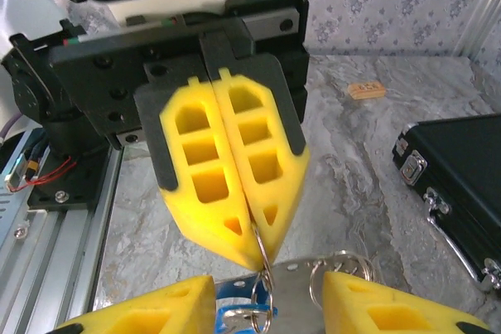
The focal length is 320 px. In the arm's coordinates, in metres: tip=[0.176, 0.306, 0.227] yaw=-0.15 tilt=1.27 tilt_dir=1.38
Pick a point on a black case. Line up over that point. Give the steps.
Black case: pixel (466, 164)
Going straight down, the gripper lands: below the image
Gap right in the image ≈ 0.242 m
Gap up in the image ≈ 0.221 m
Image right, in the arm's axes = (cos(yaw), sin(yaw)) = (cos(-0.15), sin(-0.15)) = (0.989, -0.149)
Image up, in the arm's axes = (-sin(yaw), cos(yaw)) = (0.149, 0.989)
Move = gap right × image right + gap up × image up = 0.242 × (0.989, -0.149) + 0.221 × (0.149, 0.989) = (0.272, 0.183) m
Goal = tip + move = (0.176, 0.306) + (0.272, 0.183) = (0.448, 0.489) m
Distance to move = √(0.272² + 0.183²) = 0.328 m
Already lined up (within 0.02 m)? 0.328 ≥ 0.02, so no
